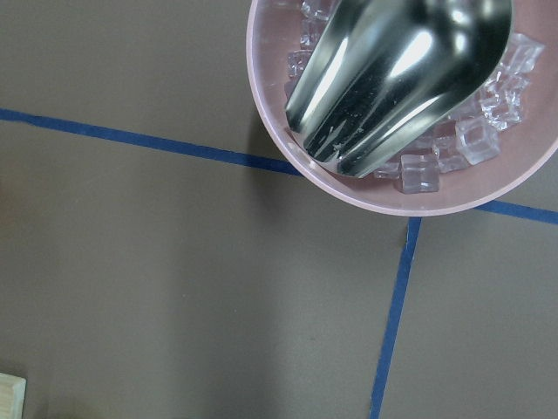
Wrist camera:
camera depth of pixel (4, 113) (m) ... 0.352
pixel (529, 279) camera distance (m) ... 0.330
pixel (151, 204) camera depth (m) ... 0.348
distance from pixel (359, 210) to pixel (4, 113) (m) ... 0.320
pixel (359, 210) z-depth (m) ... 0.337
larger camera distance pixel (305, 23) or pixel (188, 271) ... pixel (188, 271)
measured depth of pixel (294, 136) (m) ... 0.274
